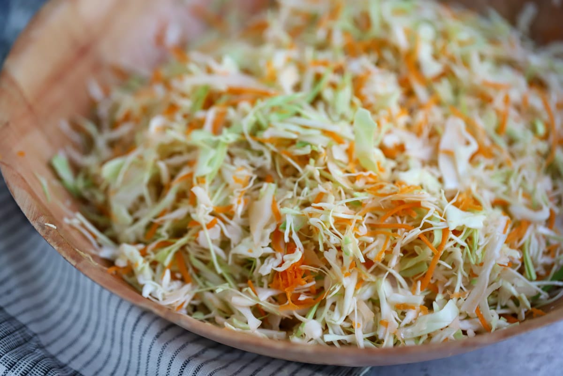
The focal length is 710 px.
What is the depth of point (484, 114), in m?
0.394
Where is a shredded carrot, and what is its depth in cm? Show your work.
Location: (551, 128)
Opposite edges: (543, 91), (552, 160)
Size in the image = √((552 - 543)² + (160 - 91)²) = 70 px
Real size ≈ 3.8 cm
Distance from the camera = focal length × real size / size in the image = 710 × 3.8 / 70 = 38.5 cm
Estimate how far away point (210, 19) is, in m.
0.490
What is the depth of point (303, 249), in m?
0.330
